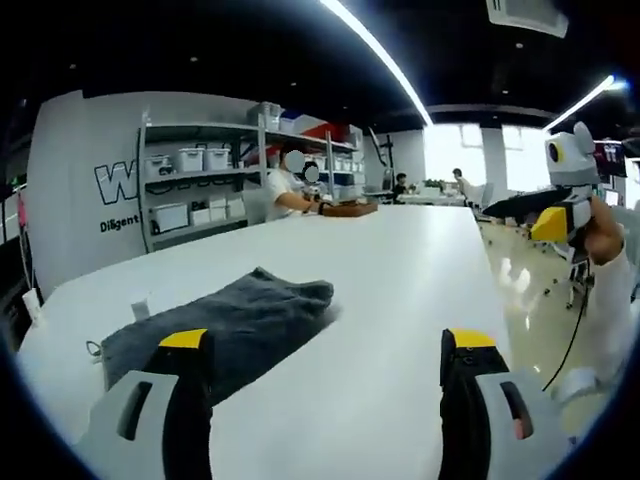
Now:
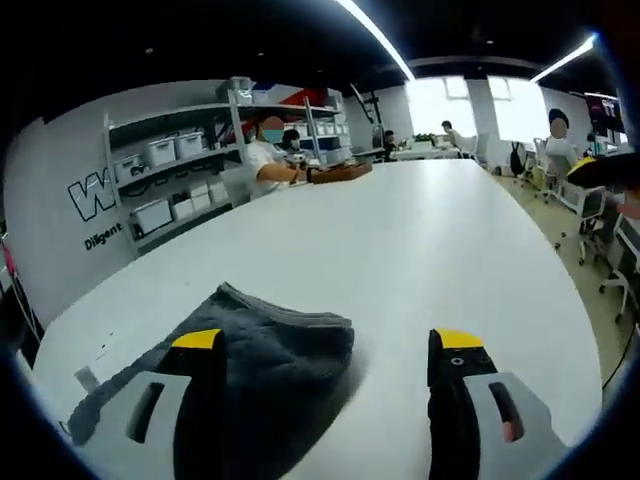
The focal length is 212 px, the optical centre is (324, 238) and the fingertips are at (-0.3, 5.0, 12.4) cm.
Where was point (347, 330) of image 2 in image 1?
[329, 288]
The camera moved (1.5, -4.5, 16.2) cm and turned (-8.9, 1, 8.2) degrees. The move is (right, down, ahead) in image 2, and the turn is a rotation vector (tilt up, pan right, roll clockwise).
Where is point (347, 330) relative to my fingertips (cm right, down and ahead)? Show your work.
Same point in image 1: (329, 288)
Lens distortion: small
Corrected for the turn = (329, 288) rotated by (8.9, -1, -8.2) degrees = (330, 253)
Disparity in y = 253 − 330 = -77 px
Pixels from centre = 253 − 238 = 15 px
Depth = (focal length × move down − pixels from centre × move ahead) / disparity = (212 × (-4.5) − 15 × 16.2) / (-77) = (-954 − 243) / (-77) = -1197 / (-77) = 15.5 cm
Right of the camera ≈ 1.9 cm
Down from the camera ≈ 7.3 cm
Offset = (right, down, depth) − fingertips = (1.9, 7.3, 15.5) − (-0.3, 5.0, 12.4) = (2.2, 2.3, 3.1) cm
Between the fingers? no
